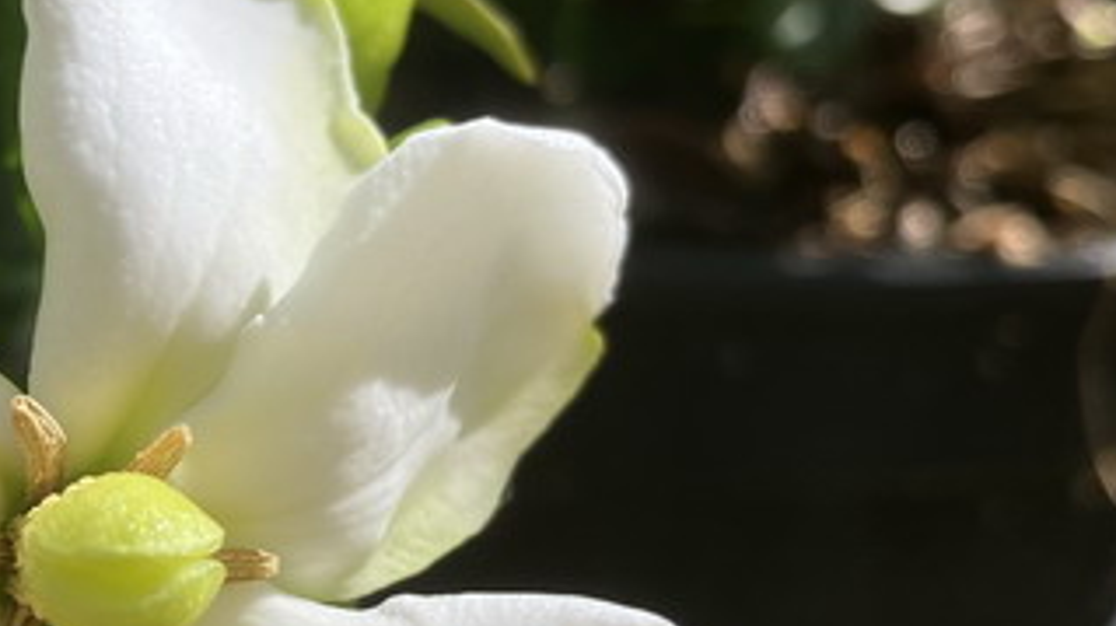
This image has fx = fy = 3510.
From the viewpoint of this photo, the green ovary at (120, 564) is 17.9 centimeters away.
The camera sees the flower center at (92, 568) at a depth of 18.0 centimeters.
